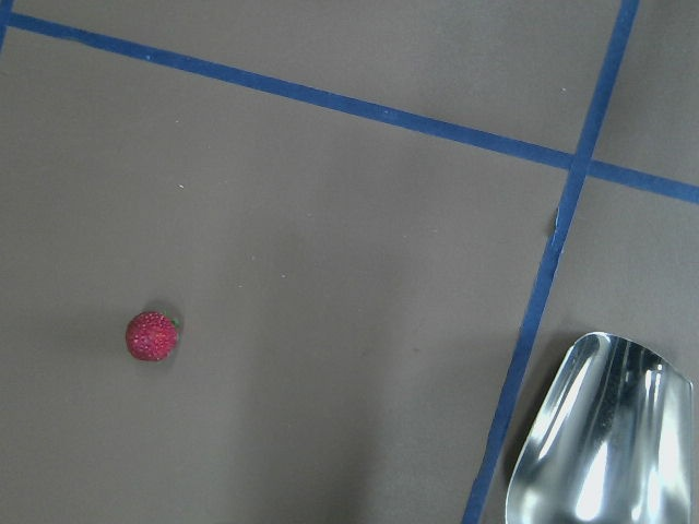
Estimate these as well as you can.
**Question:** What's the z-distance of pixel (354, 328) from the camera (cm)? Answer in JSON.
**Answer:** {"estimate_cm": 32.1}

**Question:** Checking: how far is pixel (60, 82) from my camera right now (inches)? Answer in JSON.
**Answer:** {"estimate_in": 13.5}

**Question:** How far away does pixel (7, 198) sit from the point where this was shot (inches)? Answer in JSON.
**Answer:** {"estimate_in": 13.7}

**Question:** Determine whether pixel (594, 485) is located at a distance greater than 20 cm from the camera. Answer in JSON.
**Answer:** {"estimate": true}

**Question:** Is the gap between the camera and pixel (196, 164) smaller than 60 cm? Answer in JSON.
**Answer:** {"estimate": true}

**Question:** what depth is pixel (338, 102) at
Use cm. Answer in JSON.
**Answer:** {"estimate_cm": 32.0}

